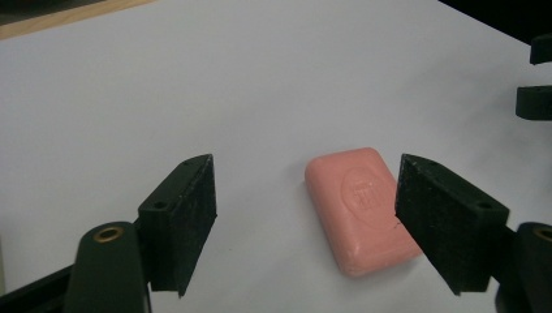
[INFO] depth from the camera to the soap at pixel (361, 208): 0.168m
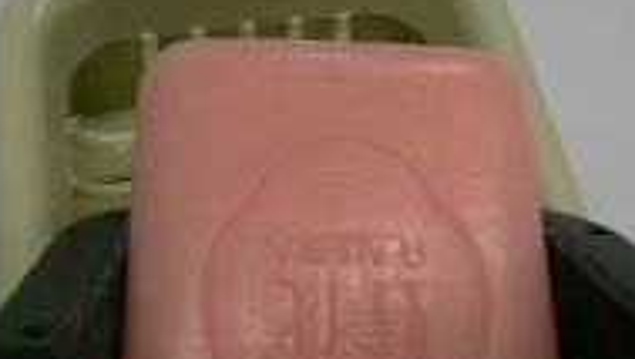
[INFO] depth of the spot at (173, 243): 0.074m
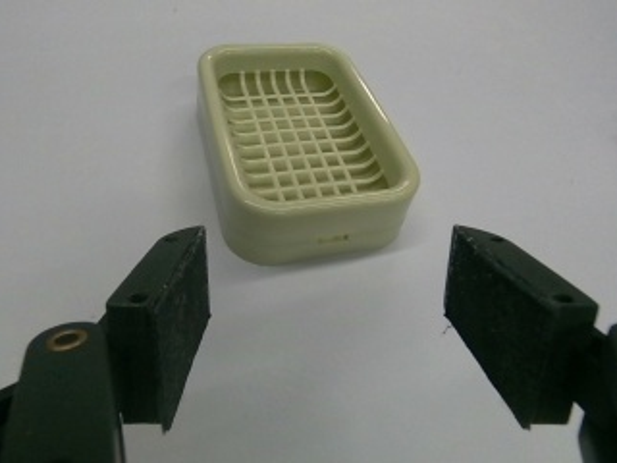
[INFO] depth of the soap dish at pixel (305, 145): 0.210m
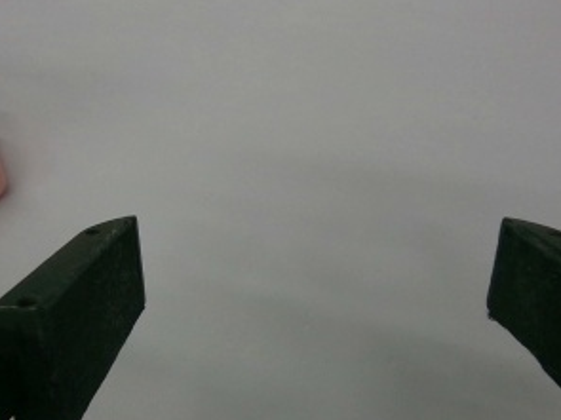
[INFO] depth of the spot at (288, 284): 0.139m
